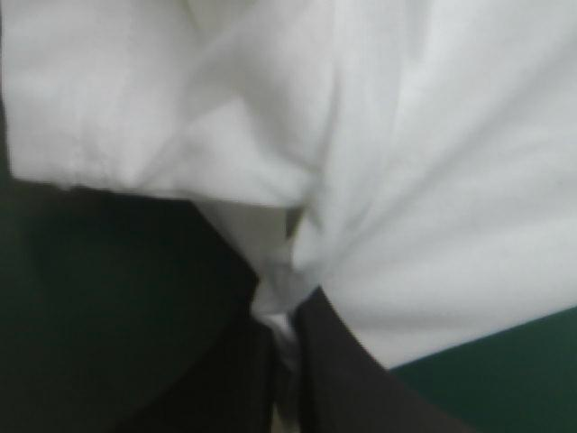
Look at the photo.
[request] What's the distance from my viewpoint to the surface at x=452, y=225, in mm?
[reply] 121 millimeters
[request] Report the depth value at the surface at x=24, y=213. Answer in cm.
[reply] 10 centimeters
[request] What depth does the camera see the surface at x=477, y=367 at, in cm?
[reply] 13 centimeters
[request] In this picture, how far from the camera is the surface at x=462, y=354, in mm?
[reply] 128 millimeters
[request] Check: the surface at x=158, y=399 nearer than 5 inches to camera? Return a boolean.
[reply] True
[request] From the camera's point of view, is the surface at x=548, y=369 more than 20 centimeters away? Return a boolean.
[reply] False
